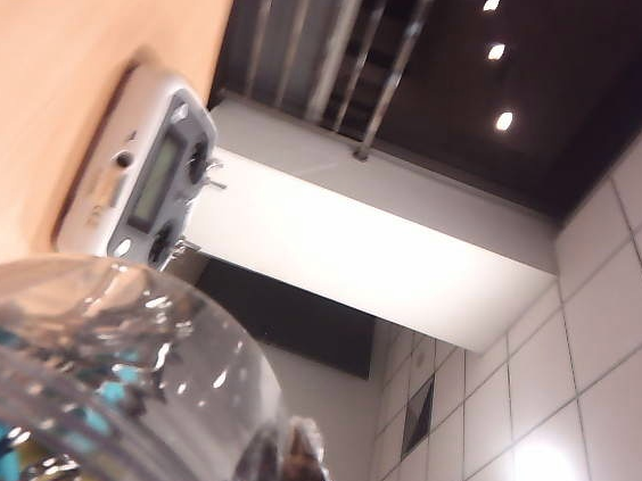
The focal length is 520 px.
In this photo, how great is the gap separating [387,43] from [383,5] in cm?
22.3

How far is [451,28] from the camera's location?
2.95m

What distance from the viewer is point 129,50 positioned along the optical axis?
393mm

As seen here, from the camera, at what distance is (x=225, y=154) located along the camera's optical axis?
3.18 m

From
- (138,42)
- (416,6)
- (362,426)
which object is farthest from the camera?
(362,426)

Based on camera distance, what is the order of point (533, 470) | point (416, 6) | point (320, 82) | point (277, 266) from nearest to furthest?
point (533, 470) → point (416, 6) → point (320, 82) → point (277, 266)

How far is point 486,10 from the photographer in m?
2.85

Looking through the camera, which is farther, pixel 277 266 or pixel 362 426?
pixel 362 426

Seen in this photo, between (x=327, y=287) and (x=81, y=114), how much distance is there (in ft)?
11.04

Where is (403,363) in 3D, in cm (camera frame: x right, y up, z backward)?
(80.2, -119.5, -504.5)

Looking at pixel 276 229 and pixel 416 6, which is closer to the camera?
pixel 416 6

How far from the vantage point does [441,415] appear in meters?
3.88

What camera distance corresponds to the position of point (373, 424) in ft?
16.92

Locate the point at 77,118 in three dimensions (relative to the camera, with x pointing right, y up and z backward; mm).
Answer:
(-165, 83, -354)

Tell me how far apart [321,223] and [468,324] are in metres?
1.27

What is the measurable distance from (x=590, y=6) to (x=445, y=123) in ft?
3.27

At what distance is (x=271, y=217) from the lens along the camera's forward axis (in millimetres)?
3403

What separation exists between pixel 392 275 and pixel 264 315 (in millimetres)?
2470

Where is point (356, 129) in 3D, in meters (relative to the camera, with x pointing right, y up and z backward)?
(0.243, 0.758, -3.497)

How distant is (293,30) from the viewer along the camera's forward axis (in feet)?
10.31

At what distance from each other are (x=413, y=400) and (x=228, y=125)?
277.3 centimetres

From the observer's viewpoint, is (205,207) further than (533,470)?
Yes

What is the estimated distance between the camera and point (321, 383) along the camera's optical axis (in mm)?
5325
